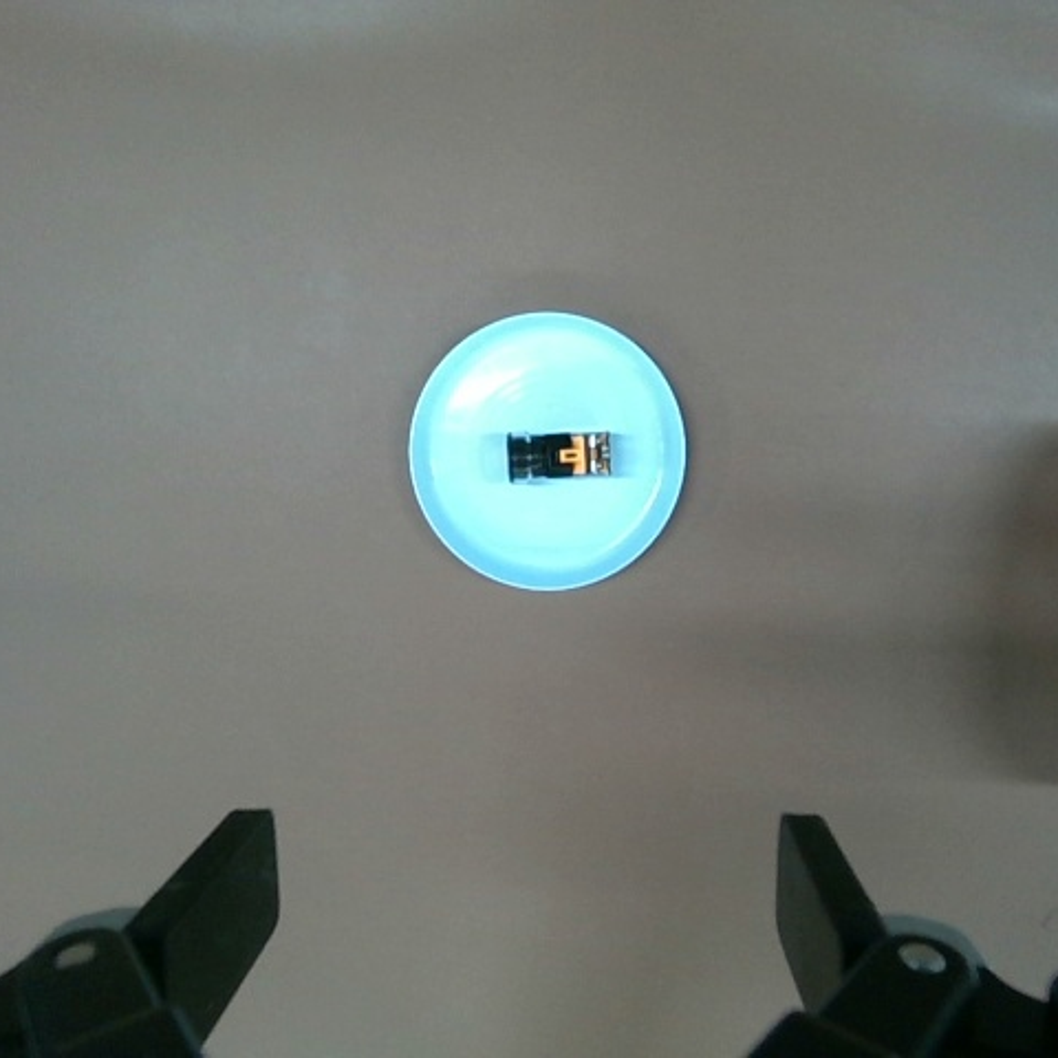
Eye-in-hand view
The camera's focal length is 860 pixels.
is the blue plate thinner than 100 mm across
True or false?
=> false
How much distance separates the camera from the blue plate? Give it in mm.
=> 591
